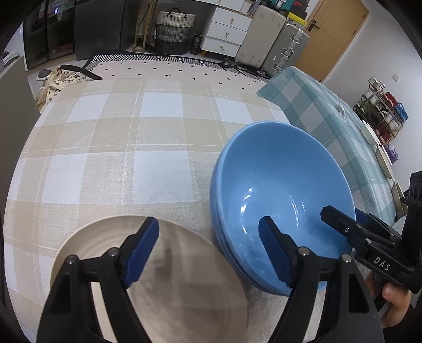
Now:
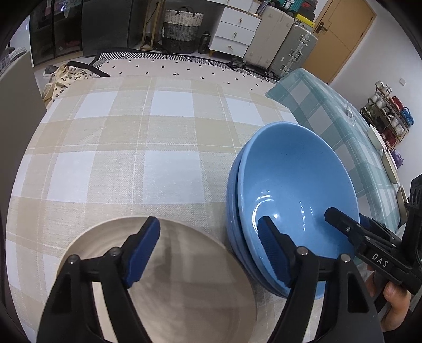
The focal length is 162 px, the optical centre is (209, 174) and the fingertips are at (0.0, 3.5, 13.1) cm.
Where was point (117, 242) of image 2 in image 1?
[109, 241]
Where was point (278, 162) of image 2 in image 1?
[265, 160]
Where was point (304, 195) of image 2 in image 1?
[293, 192]
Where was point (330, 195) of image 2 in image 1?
[324, 191]
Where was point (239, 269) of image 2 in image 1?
[231, 269]
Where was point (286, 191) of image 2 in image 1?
[274, 189]
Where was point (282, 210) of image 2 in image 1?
[271, 207]
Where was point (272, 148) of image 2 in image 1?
[258, 146]
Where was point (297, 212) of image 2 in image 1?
[289, 206]
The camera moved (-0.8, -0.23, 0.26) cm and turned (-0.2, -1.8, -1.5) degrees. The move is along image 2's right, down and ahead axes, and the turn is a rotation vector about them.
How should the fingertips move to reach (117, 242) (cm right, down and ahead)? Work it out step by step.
Same point in image 1: (109, 241)
Lens distortion: too large to triangulate
Depth ≈ 13.0 cm
Right of the camera ≈ -9.0 cm
Down from the camera ≈ 6.6 cm
Offset = (right, down, depth) - fingertips = (-9.0, 6.6, 13.0) - (0.0, 3.5, 13.1) = (-9.0, 3.1, -0.1) cm
Between the fingers? no
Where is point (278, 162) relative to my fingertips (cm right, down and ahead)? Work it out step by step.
Same point in image 1: (265, 160)
Lens distortion: small
Corrected for the turn = (265, 160) rotated by (0.2, 1.8, 1.5) degrees = (271, 161)
Shift in x = 271 - 278 = -7 px, too small to triangulate
Depth ≈ 17.4 cm
Right of the camera ≈ 8.0 cm
Down from the camera ≈ -1.4 cm
Offset = (right, down, depth) - fingertips = (8.0, -1.4, 17.4) - (0.0, 3.5, 13.1) = (8.0, -4.9, 4.3) cm
Between the fingers? no
